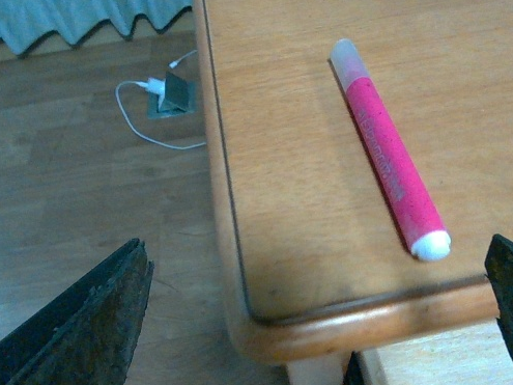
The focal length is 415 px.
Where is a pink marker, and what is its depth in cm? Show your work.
Pixel: (389, 151)
Edges: (370, 159), (402, 143)
Apparent span = sqrt((402 - 370)^2 + (159 - 143)^2) = 36 px
Actual span ≈ 1.6 cm
Distance = focal length * actual span / apparent span = 415 * 1.6 / 36 = 18.4 cm
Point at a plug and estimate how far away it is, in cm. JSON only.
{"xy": [156, 85], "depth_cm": 101.4}
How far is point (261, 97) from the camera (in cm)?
23.2
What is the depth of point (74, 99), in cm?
105.3
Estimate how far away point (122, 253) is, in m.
0.09
